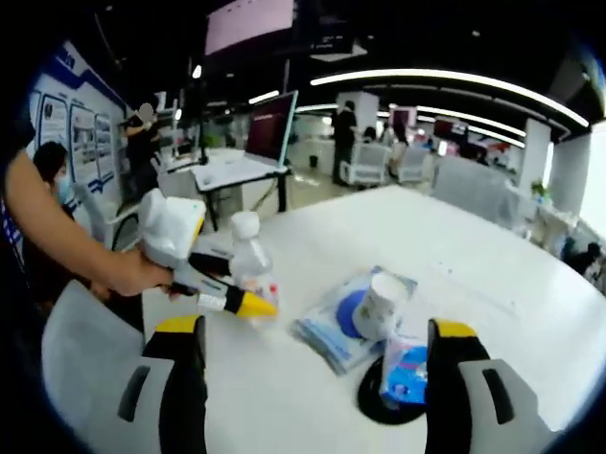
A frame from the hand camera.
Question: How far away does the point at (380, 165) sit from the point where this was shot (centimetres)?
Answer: Roughly 250.1cm

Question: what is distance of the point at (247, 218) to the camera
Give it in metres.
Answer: Roughly 0.214m

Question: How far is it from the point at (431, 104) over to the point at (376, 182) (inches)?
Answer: Roughly 152.2in

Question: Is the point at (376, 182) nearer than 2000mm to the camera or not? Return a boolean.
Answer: False

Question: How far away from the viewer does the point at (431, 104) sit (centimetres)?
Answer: Roughly 391.3cm

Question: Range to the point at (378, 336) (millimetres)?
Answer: Roughly 239mm

